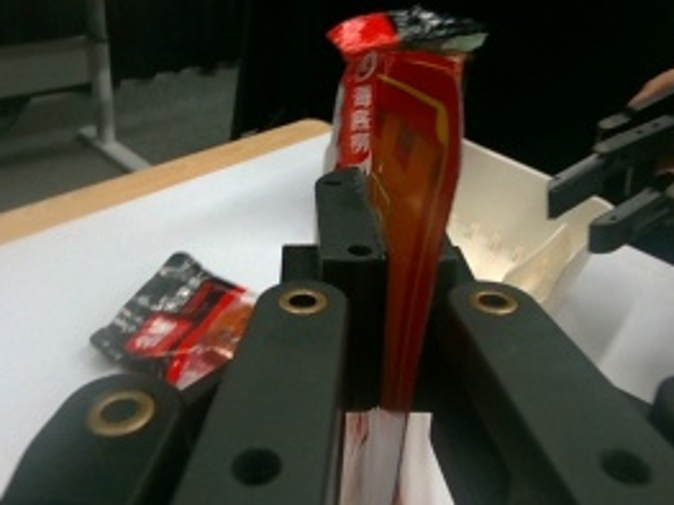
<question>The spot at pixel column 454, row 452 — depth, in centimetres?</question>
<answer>approx. 8.2cm</answer>
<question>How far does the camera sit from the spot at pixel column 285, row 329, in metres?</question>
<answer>approx. 0.072m</answer>
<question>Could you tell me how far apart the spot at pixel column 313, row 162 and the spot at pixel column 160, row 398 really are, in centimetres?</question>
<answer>approx. 62.4cm</answer>
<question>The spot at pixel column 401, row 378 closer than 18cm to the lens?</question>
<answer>yep</answer>
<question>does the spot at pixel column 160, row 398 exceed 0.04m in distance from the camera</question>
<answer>yep</answer>
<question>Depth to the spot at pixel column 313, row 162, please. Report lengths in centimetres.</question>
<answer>approx. 67.2cm</answer>
